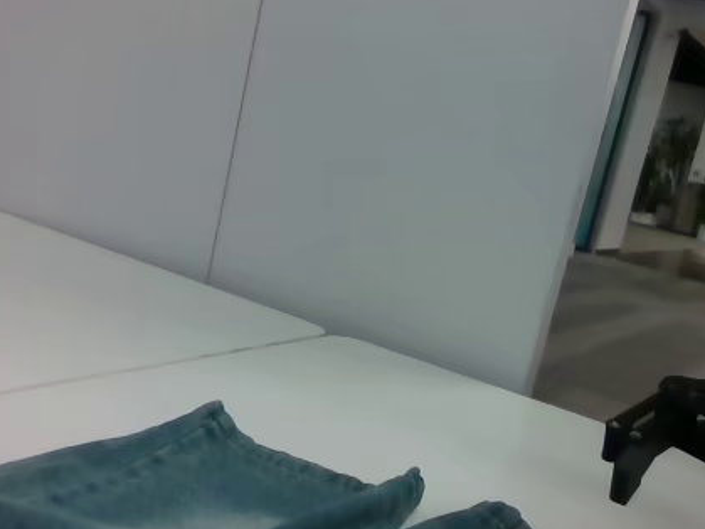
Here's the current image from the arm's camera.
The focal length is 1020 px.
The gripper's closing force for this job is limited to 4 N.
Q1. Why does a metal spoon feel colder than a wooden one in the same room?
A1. Metal conducts heat away from your hand faster than wood does.

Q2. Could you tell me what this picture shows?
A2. It shows a piece of blue-green denim-like fabric on a white surface in front of pale grey panels, with a black mechanical part at the right and an open indoor space with some greenery beyond.

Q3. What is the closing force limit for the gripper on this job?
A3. The closing force limit is 4 N.

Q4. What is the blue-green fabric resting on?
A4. The blue-green fabric is resting on a white table-like surface.

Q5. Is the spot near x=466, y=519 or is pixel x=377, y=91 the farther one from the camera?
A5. Pixel x=377, y=91 lies farther out.

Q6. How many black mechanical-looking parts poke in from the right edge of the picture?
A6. One black mechanical-looking part pokes in from the right edge.

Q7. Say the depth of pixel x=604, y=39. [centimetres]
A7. The depth is 93.7 cm.

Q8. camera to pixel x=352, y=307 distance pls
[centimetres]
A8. I'd estimate 106.8 cm.

